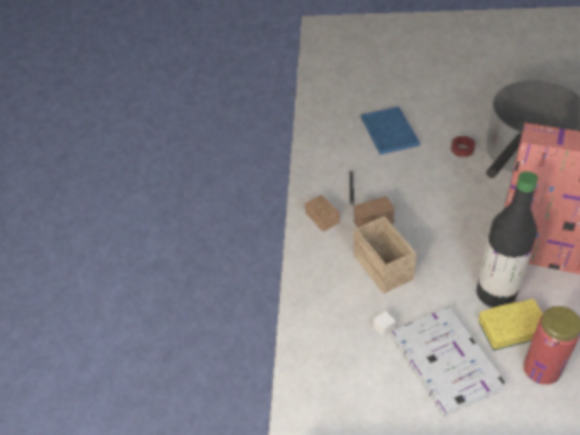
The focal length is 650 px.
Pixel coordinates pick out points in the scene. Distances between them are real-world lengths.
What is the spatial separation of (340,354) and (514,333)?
30.9cm

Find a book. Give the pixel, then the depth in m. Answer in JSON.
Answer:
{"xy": [446, 361], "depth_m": 1.123}

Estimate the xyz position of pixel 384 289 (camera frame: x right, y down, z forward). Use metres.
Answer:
(0.180, 0.140, 1.242)

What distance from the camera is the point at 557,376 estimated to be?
107.3 centimetres

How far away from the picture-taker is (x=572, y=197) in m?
1.12

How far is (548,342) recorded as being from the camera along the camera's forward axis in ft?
3.31

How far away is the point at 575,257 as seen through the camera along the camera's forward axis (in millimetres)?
1220

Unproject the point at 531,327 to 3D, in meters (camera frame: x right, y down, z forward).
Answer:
(0.428, 0.195, 1.141)

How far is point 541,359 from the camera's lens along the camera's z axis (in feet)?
3.43

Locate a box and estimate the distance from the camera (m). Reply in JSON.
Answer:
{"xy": [323, 213], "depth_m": 1.363}

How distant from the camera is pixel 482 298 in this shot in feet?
3.98

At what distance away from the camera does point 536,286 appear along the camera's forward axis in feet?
4.06

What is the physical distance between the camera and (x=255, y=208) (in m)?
2.56
